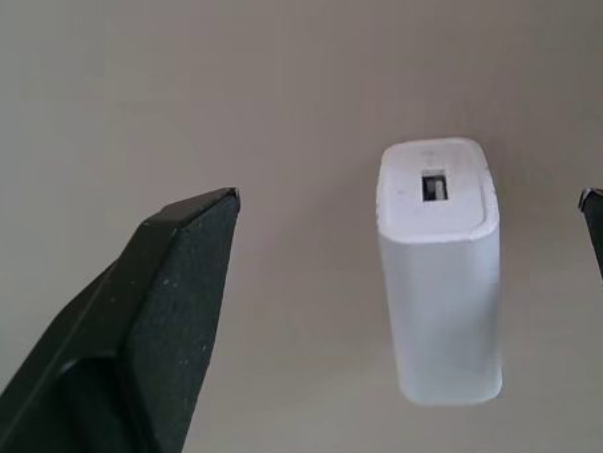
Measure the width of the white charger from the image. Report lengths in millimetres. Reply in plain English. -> The white charger is roughly 23 mm across.
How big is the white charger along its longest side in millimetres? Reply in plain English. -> Lengthwise, the white charger comes in at around 59 mm.
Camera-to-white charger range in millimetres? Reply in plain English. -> The distance from the camera to the white charger is 99 mm.
